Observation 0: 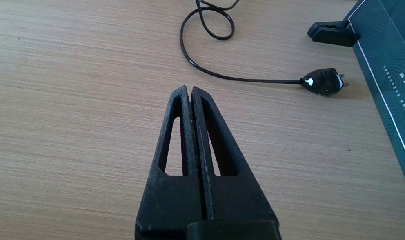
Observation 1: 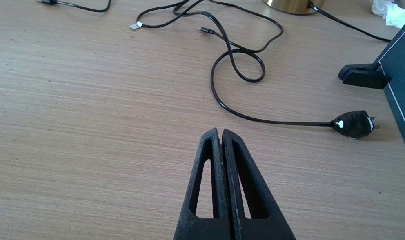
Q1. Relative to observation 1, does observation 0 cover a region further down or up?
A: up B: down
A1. B: down

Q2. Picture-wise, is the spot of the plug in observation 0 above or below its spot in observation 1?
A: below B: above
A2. B: above

